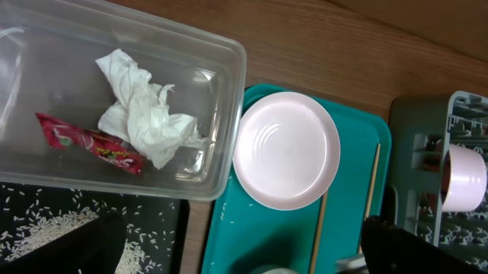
**How far forward is the red wrapper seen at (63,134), measured from the fingertips along where the gripper points (meters)? Round it. Number only.**
0.20

**Estimate the left/right move needed to align the gripper with the tissue. Measure in meters. Round it. Number only. Positive means right.**
-0.13

**Is the white plate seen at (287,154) right of the gripper or left of it?**
right

**Operator check: the red wrapper left or right of TCP?**
left

**After going 0.43 meters forward, am I still short of the tissue?**
No

